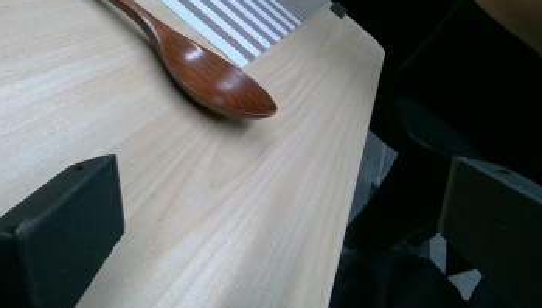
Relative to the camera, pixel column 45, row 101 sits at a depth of 11.9 cm.
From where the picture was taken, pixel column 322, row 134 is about 22.1 cm away.
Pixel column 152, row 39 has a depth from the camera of 16.6 cm.
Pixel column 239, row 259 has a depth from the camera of 12.8 cm.
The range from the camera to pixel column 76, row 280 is 6.6 cm.
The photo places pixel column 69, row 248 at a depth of 6.4 cm.
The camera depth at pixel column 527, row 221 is 7.2 cm.
